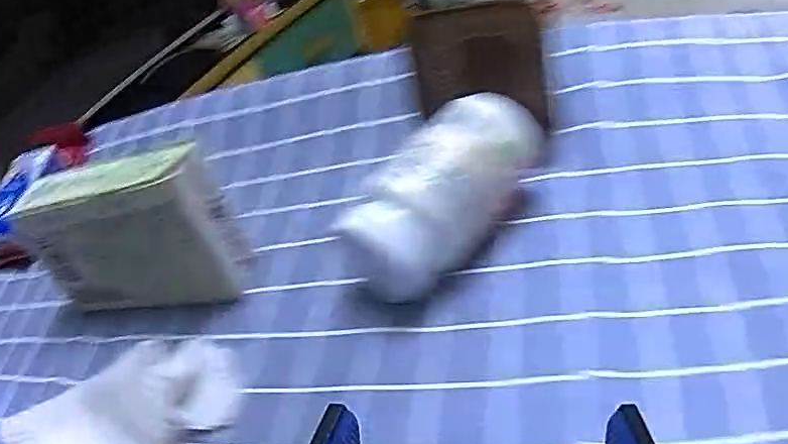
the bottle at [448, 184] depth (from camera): 9.0 inches
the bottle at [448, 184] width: 1.8 inches
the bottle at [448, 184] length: 3.6 inches
